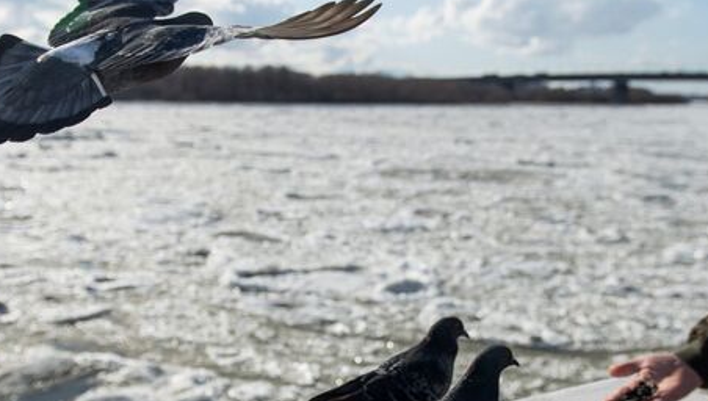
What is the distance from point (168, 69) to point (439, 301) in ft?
16.2

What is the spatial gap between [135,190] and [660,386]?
909 cm

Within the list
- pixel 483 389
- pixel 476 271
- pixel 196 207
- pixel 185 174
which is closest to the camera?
pixel 483 389

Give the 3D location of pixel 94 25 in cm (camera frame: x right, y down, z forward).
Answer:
(-37, -25, 117)

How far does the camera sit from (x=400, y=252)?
7425mm

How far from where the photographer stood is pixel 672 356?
2.53 m

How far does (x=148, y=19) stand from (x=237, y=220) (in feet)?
25.5

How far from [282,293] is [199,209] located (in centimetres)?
370

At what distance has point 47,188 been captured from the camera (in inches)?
428

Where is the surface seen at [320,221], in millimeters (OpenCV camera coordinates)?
(-360, 226, 8834)

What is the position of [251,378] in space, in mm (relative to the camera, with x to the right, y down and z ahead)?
(-549, 952, 4402)

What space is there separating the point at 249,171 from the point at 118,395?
8886mm

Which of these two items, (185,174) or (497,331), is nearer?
(497,331)

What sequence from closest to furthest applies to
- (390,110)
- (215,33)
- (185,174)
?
(215,33) < (185,174) < (390,110)

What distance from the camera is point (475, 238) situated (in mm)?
8099

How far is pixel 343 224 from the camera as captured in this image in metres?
8.70

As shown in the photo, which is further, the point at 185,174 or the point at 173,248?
the point at 185,174

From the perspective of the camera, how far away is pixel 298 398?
414 centimetres

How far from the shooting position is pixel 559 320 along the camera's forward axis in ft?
18.2

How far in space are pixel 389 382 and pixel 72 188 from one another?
9.45m

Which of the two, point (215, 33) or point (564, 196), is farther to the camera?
point (564, 196)

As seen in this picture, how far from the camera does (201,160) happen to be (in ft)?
46.8

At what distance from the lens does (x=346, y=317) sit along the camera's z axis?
5500 mm
